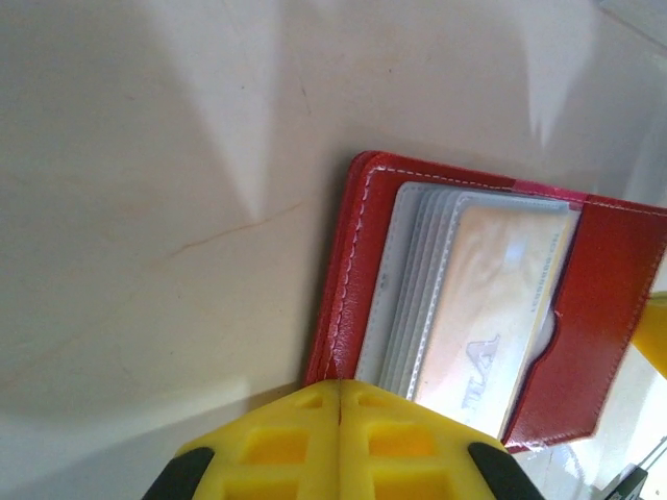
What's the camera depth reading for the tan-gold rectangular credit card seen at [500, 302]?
approx. 10.6 cm
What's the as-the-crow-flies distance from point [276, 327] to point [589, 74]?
approx. 12.5 cm
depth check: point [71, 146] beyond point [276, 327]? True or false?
false
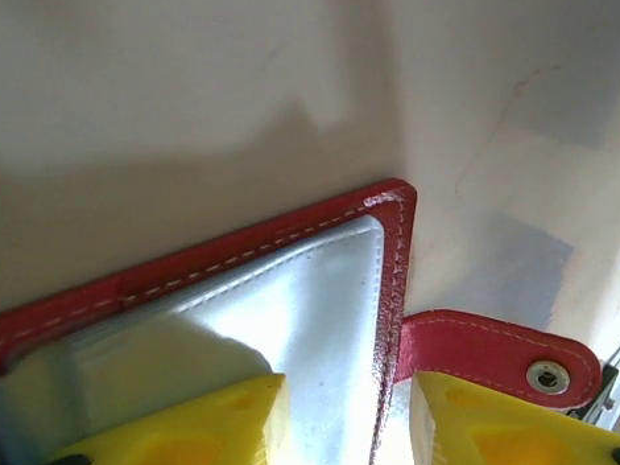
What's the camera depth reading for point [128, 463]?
approx. 6.7 cm
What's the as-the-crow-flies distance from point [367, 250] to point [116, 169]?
approx. 5.0 cm
